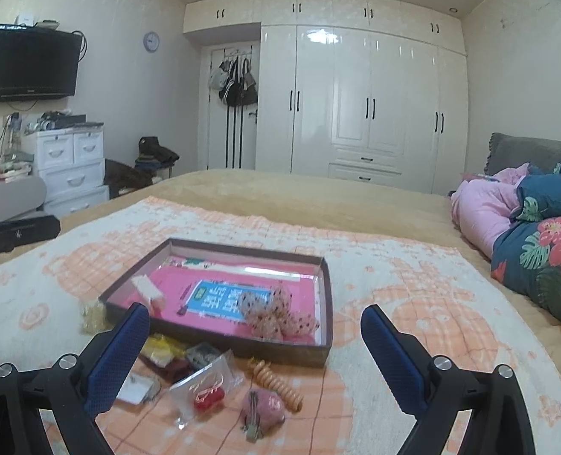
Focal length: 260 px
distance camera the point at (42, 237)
129 mm.
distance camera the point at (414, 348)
75 mm.
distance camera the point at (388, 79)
2279 mm.
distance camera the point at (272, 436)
177 mm.
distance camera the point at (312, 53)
2338 mm.
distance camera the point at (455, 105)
2178 mm.
